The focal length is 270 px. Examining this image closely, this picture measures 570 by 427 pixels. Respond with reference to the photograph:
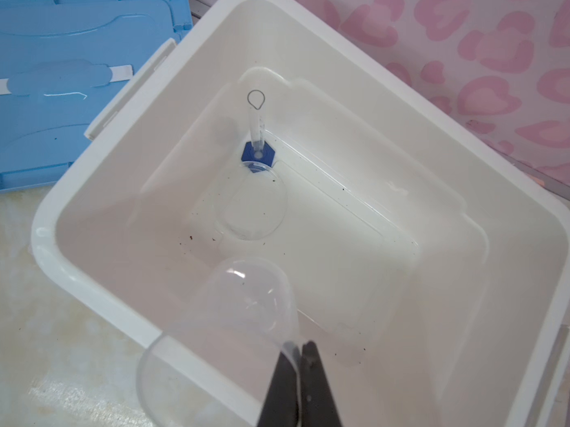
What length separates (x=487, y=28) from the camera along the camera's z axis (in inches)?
10.66

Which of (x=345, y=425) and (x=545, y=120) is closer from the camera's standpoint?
(x=345, y=425)

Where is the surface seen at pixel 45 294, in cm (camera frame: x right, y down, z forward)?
(-26.7, 8.4, 32.1)

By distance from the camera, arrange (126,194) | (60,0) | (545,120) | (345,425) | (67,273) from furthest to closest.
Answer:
1. (60,0)
2. (545,120)
3. (345,425)
4. (126,194)
5. (67,273)

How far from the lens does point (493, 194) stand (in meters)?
0.222

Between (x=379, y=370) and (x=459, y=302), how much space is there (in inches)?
4.71

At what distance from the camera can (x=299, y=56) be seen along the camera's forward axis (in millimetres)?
227

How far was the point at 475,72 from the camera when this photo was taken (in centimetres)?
31.8

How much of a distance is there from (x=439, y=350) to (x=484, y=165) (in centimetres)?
16.1

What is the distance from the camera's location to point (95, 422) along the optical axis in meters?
0.310

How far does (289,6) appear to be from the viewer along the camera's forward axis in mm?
199

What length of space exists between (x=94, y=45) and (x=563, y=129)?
2.010ft

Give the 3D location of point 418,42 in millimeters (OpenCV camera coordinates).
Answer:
(161, -193, 316)

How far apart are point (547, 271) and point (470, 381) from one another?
10.0cm

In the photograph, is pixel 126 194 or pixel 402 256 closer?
pixel 126 194

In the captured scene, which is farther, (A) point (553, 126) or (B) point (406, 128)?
(A) point (553, 126)

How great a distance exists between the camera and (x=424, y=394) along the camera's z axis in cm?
24.1

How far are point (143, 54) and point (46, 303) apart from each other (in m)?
0.301

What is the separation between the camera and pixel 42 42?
1.144ft

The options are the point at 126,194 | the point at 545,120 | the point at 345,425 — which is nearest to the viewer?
the point at 126,194

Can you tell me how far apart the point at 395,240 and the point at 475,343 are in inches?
5.98

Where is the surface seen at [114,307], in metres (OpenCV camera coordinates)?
(-0.099, 0.051, 0.166)

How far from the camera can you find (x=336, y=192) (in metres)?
0.362
